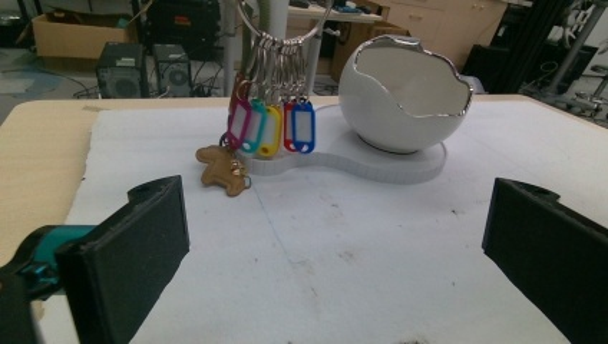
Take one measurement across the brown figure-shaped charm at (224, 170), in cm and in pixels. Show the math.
True size: about 3.9 cm
Edge pixels: (201, 175), (245, 166)
Size in the image = sqrt((245 - 201)^2 + (175 - 166)^2) = 45 px
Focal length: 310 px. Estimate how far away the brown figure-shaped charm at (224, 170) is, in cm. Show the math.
Distance from the camera = focal length * true size / size in the image = 310 * 3.9 / 45 = 26.9 cm
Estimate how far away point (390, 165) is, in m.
0.31
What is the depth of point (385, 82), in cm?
37.4
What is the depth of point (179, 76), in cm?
155.8
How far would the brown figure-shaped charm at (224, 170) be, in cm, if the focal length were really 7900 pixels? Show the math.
Distance from the camera = focal length * true size / size in the image = 7900 * 3.9 / 45 = 684.7 cm
